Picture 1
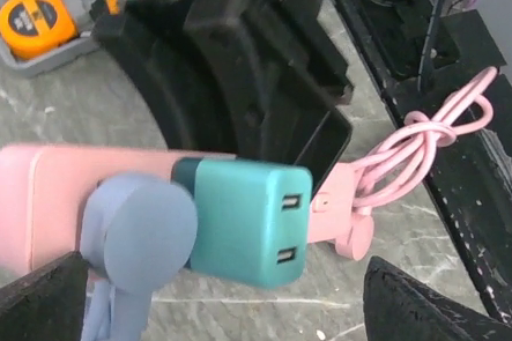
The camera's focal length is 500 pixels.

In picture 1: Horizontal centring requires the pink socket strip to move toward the right.
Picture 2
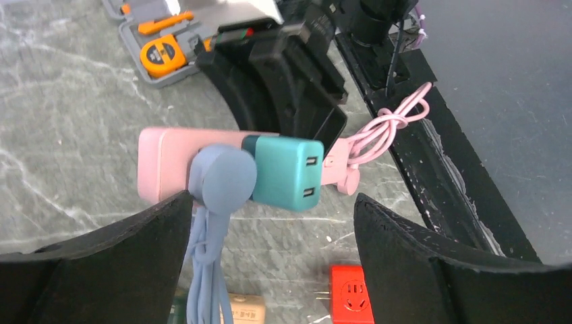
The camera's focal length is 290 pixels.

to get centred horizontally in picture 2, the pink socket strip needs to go right.
